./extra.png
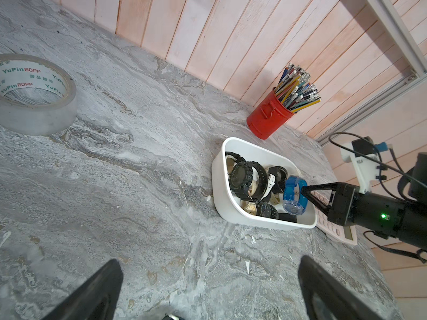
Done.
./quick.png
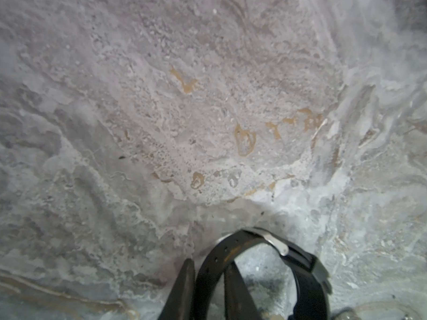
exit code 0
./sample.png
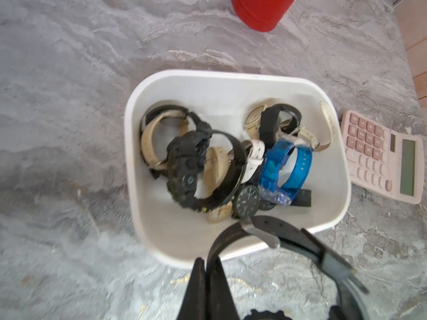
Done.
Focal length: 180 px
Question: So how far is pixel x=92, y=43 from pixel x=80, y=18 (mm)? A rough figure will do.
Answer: ~31 mm

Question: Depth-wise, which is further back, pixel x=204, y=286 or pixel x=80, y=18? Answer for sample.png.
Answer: Pixel x=80, y=18 is farther.

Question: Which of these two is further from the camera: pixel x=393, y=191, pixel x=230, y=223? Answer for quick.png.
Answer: Pixel x=393, y=191, by depth.

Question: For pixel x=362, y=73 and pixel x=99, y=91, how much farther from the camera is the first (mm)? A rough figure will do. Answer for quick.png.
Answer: by 34 mm

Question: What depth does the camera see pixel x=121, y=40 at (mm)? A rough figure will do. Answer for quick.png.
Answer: Roughly 80 mm from the viewpoint.

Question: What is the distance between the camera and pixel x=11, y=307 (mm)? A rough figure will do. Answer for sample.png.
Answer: Close to 149 mm.

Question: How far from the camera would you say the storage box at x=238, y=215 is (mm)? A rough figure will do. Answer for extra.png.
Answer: Roughly 294 mm from the viewpoint.

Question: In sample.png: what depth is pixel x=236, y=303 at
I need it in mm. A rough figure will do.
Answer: The depth is 213 mm.

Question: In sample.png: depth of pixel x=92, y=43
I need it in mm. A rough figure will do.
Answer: Around 205 mm.

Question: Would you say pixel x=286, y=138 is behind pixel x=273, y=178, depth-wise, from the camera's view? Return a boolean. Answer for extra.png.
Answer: True

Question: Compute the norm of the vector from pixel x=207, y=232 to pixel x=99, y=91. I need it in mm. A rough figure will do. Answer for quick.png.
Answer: About 85 mm apart.

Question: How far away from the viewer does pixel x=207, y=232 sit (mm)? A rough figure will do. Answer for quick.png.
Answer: Maybe 101 mm.

